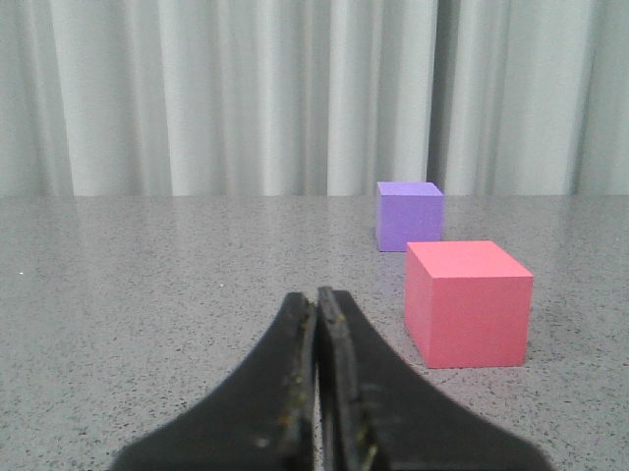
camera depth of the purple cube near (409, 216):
47.9 cm
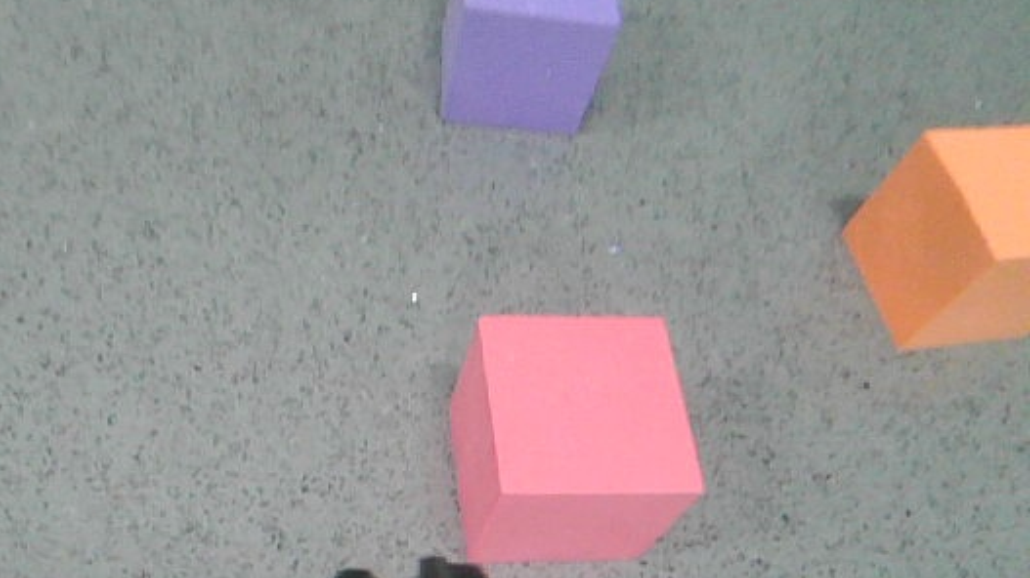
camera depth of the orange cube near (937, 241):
35.9 cm
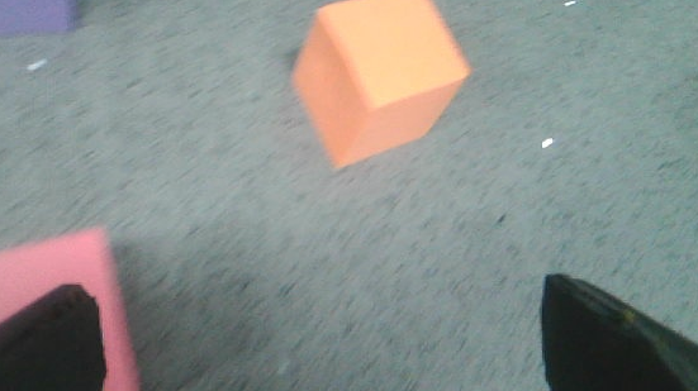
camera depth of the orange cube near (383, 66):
29.5 cm
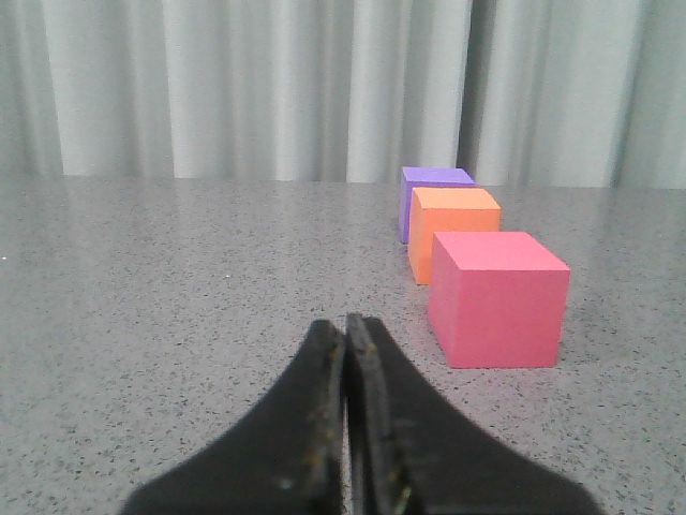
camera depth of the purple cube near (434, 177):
48.6 cm
